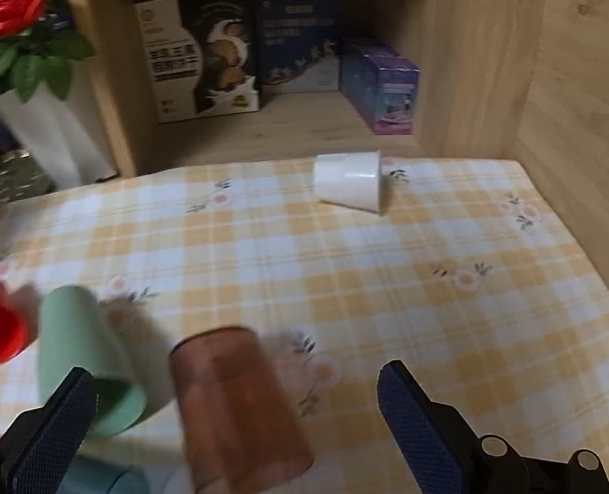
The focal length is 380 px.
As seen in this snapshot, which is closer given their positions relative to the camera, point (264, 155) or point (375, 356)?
point (375, 356)

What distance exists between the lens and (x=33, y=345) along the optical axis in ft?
0.834

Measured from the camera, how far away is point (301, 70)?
2.102ft

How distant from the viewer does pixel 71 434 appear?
7.7cm

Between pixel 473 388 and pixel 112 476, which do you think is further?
pixel 473 388

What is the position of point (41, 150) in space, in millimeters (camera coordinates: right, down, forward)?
(-326, -132, 383)

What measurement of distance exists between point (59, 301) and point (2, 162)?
0.532 meters

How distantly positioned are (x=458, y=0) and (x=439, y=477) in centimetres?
47.1

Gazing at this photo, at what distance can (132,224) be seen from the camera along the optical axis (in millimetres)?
368

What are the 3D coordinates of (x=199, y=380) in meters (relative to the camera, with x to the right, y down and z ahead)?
(-0.056, 0.073, 0.191)

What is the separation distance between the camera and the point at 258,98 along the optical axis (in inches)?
23.58

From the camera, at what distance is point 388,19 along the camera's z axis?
0.541 meters

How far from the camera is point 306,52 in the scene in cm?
61.7

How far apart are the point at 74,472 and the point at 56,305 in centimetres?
12.8

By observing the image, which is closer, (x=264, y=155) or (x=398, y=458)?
(x=398, y=458)

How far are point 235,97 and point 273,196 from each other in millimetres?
275

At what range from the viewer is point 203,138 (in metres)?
0.542

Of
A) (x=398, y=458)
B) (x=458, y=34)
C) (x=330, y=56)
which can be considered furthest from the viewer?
(x=330, y=56)

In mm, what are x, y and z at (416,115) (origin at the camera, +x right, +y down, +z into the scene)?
(176, -199, 535)

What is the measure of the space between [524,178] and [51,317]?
0.566m

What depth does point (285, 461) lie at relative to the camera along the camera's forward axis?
0.161m

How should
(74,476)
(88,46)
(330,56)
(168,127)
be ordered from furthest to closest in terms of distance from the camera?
(330,56) → (168,127) → (88,46) → (74,476)

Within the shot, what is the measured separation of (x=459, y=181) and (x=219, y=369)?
0.380m
